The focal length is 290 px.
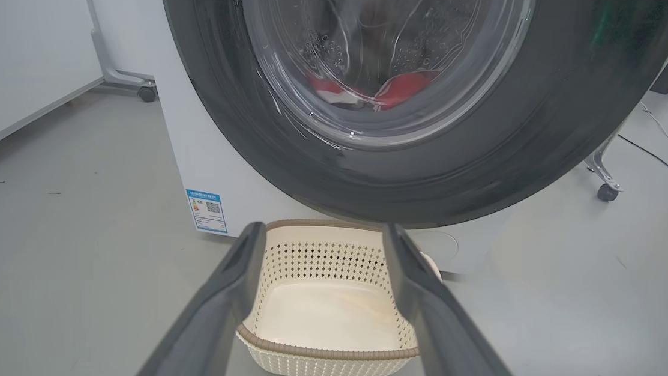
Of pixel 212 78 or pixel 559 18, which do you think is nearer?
pixel 559 18

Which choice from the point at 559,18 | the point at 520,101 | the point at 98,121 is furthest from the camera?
the point at 98,121

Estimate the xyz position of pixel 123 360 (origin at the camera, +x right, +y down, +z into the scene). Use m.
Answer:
(-0.313, 0.256, 0.404)

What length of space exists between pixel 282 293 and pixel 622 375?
2.057 ft

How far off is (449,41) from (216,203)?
0.46 m

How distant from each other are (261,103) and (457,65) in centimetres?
26.0

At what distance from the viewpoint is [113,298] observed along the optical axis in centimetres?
48.2

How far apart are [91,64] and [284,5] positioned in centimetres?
95.9

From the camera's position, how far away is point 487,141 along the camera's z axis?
36.5 centimetres

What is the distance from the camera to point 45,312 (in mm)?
445

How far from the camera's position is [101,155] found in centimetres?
80.6

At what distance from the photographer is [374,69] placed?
43.8 centimetres

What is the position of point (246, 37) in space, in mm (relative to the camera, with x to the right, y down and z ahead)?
(-110, -191, 377)

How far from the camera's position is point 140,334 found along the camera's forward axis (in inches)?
17.34

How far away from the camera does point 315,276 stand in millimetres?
550

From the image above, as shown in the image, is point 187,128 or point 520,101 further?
point 187,128

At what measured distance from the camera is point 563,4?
28.2cm
